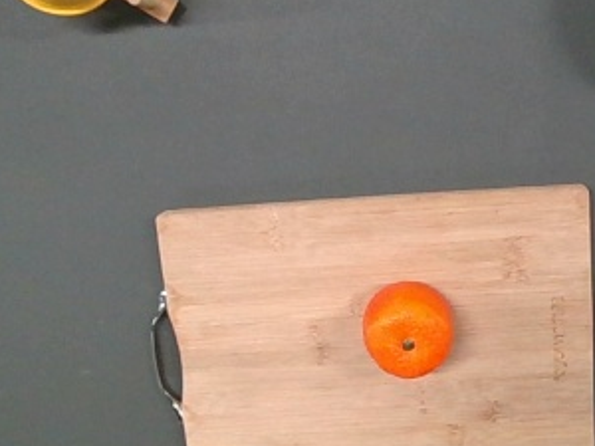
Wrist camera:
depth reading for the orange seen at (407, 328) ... 54.1 centimetres
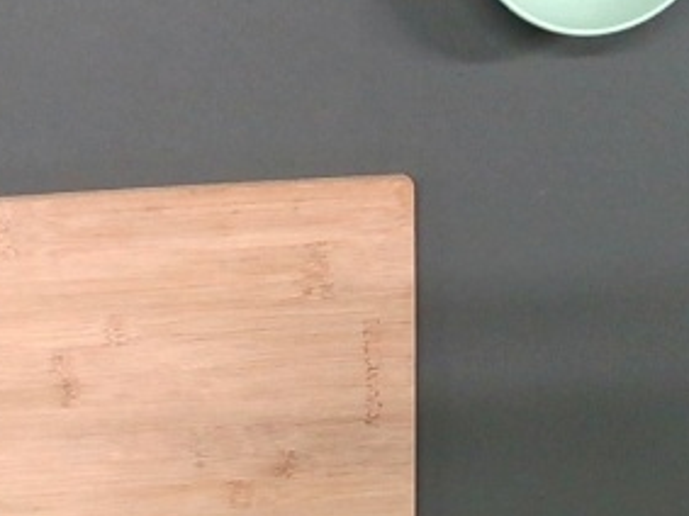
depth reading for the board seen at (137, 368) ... 56.1 centimetres
